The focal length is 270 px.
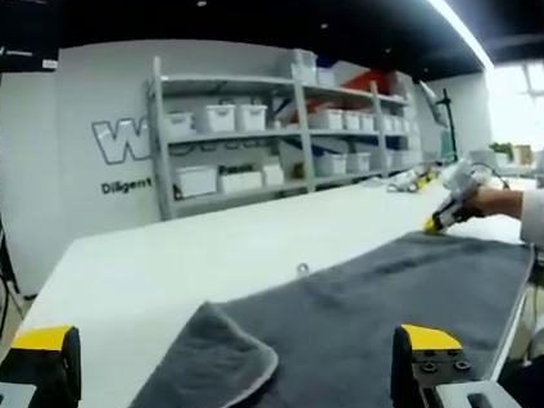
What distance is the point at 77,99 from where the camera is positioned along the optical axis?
2.127 metres

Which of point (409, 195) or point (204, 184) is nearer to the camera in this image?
point (409, 195)

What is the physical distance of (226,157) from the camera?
310.3 centimetres

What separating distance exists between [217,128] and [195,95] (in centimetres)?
81.3

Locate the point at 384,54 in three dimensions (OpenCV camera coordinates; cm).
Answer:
(214.1, -269.0, 413.9)

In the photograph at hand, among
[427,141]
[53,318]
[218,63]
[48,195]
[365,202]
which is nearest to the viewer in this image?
[53,318]

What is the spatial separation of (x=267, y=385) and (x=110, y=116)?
114.54 inches

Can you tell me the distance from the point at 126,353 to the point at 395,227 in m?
0.659

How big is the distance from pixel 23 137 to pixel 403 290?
2.914 metres

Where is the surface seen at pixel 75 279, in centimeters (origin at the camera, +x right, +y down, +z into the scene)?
(-43.8, 17.1, 48.0)

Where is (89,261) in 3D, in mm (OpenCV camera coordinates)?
(-493, 156, 609)

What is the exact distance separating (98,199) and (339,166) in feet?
9.380

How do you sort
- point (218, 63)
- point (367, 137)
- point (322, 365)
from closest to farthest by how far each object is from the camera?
point (322, 365)
point (218, 63)
point (367, 137)

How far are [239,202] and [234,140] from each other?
73.3 centimetres

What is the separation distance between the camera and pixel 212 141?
3000 millimetres

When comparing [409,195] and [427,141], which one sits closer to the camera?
[409,195]

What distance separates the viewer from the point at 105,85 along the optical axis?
2293 mm

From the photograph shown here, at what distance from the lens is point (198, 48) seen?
9.381 ft

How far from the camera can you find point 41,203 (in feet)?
6.097

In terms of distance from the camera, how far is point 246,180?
285.7 centimetres

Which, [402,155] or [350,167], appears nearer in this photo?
[350,167]

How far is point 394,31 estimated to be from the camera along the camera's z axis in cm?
330.8

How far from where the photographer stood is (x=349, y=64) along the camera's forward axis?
4.417m
